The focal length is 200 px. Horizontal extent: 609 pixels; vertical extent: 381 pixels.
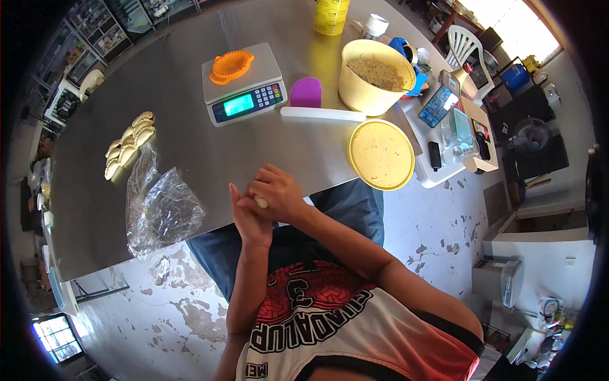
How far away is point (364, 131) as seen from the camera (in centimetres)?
48.7

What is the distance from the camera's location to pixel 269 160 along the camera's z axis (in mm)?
1558

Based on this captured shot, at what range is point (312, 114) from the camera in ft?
1.573

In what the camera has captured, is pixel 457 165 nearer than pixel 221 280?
No

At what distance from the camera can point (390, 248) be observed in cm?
132.2

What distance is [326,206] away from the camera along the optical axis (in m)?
0.577

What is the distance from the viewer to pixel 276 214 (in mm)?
336

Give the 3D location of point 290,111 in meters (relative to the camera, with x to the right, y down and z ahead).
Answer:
(-0.037, -0.219, 0.476)

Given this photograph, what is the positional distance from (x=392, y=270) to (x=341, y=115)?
401 millimetres

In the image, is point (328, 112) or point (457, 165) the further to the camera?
point (457, 165)

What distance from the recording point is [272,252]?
495mm

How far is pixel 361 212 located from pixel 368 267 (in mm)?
167

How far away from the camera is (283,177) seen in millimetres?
334

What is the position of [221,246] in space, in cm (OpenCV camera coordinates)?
(-23.5, 14.4, 49.9)

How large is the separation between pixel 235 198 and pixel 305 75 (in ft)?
1.699

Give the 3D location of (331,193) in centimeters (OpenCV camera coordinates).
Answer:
(8.0, -0.4, 58.2)

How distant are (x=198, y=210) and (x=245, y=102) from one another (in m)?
0.306

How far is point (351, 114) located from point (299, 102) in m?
0.145

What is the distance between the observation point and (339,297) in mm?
355

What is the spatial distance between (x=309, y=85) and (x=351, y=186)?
1.016ft
